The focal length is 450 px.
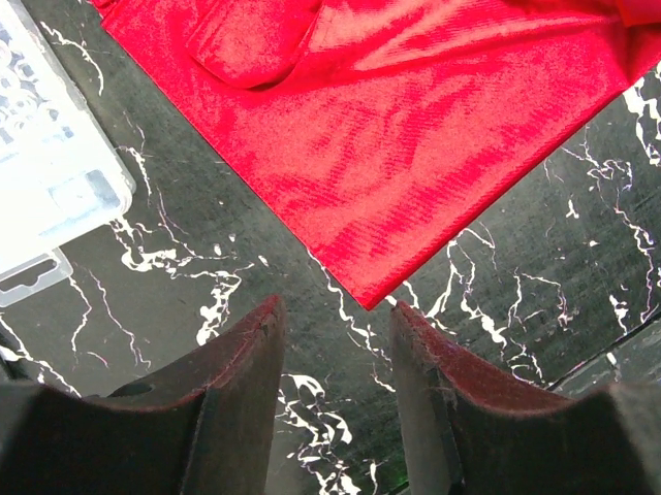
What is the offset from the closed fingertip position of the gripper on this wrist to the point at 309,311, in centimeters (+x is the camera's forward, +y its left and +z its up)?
(15.3, 1.6, -2.4)

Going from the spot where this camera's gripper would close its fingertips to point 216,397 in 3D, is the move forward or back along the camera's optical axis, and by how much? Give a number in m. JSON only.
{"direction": "back", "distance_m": 0.079}

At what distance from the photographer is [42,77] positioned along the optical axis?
0.662 ft

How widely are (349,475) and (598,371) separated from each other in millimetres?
227

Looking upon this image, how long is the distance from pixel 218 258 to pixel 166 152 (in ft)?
0.228

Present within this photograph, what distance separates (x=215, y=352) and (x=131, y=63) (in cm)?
20.1

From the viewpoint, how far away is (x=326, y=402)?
1.081 ft

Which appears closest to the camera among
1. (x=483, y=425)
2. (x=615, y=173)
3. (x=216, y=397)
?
(x=483, y=425)

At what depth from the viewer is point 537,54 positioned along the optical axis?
0.267 metres

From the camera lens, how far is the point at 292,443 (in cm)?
33.7

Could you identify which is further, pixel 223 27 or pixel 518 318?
pixel 518 318

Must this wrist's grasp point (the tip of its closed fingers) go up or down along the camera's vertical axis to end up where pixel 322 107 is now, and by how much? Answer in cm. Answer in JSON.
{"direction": "up", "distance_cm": 10.0}

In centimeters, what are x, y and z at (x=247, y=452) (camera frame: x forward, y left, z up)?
(9.0, 1.7, -4.2)

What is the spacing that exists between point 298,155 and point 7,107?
150 millimetres

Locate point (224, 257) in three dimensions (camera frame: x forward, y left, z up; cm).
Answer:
(28.0, 6.6, -0.6)

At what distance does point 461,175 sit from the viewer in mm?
281

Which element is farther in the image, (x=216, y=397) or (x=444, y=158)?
(x=444, y=158)

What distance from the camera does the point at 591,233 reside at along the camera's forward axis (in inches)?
12.62

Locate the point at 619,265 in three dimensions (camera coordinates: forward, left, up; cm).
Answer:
(33.5, -22.2, -1.4)

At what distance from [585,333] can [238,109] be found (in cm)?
31.2

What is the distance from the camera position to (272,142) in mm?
260

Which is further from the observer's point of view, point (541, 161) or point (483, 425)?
point (541, 161)

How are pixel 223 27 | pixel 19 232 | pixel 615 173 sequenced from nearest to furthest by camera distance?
pixel 19 232, pixel 223 27, pixel 615 173

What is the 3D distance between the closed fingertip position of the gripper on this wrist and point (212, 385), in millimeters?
77

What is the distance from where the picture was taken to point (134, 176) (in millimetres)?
255

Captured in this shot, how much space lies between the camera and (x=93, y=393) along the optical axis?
29.5cm

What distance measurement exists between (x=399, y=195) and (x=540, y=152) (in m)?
0.095
